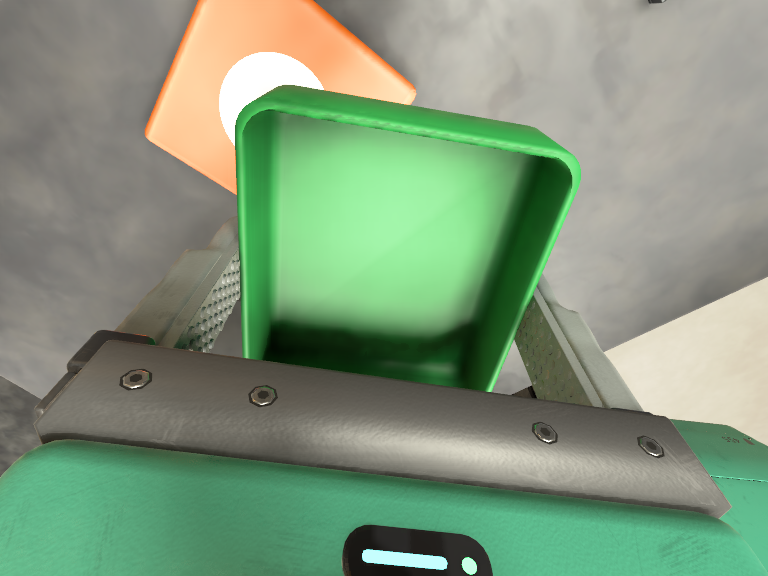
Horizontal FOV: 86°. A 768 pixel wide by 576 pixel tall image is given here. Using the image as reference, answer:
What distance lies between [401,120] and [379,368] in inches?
4.72

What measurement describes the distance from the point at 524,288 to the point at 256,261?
9.5cm

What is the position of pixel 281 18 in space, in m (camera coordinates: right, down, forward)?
(-0.058, -0.152, 0.234)

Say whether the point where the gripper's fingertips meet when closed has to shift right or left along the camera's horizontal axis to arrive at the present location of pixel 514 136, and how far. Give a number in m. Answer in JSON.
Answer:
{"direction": "right", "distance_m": 0.037}

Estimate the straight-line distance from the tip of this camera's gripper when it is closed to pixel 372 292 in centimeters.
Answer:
2.0

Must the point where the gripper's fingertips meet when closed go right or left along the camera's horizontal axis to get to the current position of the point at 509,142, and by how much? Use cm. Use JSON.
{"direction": "right", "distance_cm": 3.4}

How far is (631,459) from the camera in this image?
7.4 centimetres

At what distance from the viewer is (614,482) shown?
2.71 inches

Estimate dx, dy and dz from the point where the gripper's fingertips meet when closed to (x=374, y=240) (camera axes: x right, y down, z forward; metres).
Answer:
(-0.005, -0.009, 0.001)

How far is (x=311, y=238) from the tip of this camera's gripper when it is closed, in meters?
0.031

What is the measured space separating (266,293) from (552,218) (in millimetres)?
114

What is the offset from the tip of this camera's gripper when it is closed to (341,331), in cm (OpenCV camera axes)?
(-2.0, 3.0, 2.6)

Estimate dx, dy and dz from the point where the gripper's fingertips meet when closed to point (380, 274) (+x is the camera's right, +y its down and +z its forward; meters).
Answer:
(-0.002, 0.004, 0.010)

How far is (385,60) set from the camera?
0.841ft

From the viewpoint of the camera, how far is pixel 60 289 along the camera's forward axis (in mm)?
346

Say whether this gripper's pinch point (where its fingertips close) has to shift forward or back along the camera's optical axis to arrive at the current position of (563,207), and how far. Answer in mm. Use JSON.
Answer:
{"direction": "back", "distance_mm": 39}

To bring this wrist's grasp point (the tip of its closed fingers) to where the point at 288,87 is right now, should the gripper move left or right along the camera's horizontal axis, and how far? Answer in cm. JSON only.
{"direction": "left", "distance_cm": 3.0}

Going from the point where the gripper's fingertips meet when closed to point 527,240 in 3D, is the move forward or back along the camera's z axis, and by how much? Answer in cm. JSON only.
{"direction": "back", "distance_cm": 1.8}

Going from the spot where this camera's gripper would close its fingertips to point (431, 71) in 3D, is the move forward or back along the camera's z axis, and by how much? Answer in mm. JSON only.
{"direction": "forward", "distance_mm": 95}

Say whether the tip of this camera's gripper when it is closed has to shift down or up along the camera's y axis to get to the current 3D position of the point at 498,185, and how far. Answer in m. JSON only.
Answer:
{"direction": "up", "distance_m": 0.028}
